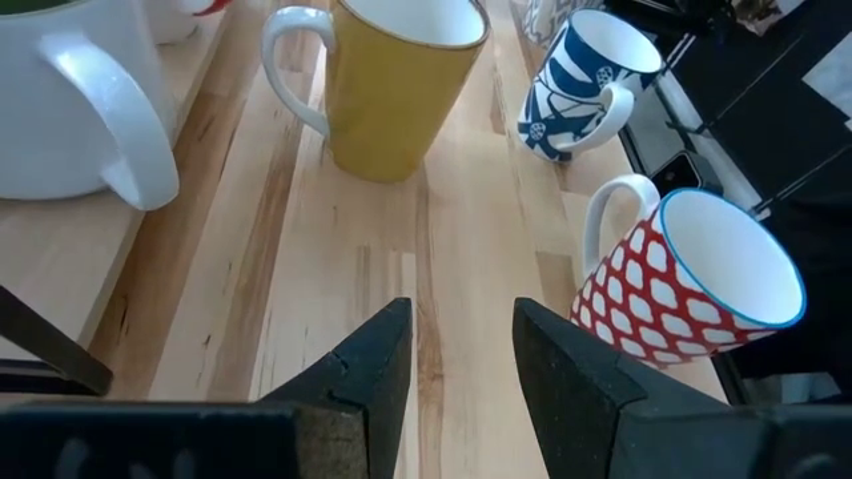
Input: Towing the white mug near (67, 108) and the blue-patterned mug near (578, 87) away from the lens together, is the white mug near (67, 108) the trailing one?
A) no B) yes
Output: B)
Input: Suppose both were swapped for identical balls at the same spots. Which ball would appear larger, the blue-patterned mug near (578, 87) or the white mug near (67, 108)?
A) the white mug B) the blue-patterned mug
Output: A)
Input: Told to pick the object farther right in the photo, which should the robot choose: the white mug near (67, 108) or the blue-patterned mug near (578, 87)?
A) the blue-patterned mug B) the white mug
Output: A)
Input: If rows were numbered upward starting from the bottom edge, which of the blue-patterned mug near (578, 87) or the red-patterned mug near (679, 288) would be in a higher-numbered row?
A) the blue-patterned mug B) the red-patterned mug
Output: A)
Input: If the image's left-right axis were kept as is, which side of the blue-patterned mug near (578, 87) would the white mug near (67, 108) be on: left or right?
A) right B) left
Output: B)
